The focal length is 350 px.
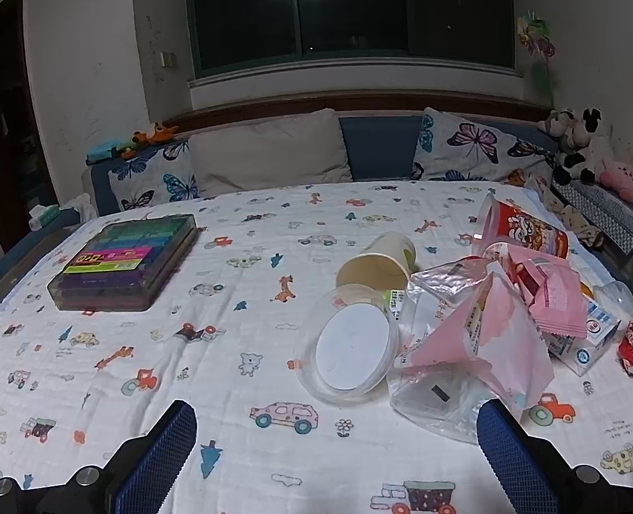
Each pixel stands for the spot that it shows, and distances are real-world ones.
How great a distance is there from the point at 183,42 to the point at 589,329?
2.345m

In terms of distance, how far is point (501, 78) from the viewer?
174.5 cm

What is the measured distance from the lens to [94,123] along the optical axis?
56.89 inches

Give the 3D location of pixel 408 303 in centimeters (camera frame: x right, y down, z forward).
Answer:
(7.2, 3.6, 26.6)

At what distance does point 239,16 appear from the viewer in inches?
70.98

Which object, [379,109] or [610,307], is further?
[379,109]

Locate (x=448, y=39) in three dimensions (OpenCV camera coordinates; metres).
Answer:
(0.795, -1.410, 1.775)

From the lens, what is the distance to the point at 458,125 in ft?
3.981

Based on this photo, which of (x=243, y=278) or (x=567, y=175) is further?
(x=567, y=175)

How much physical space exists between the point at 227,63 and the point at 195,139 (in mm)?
1041

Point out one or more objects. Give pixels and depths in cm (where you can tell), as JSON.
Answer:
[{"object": "pink-and-clear plastic bag", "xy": [476, 339]}, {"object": "paper cup", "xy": [380, 263], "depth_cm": 32.1}, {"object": "cartoon-print tablecloth", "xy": [165, 362], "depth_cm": 31.0}, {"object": "clear round lid", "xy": [354, 346]}]

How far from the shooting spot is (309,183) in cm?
126.3

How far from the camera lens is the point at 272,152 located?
1243 mm

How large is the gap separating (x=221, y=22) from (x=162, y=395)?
2326 millimetres

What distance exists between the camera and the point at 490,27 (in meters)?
1.687

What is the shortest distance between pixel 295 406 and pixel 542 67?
6.972 ft

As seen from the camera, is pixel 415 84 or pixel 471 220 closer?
pixel 471 220

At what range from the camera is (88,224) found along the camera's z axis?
73.0cm
